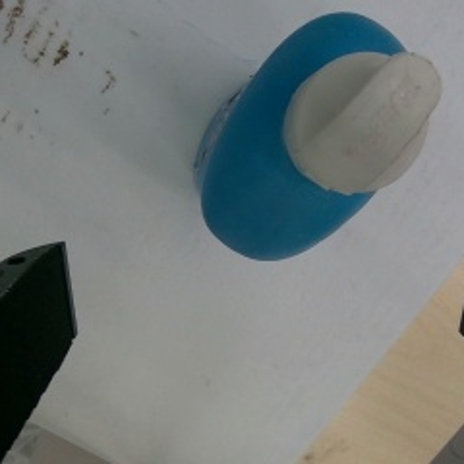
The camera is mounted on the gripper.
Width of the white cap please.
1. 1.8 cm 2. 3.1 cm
2.
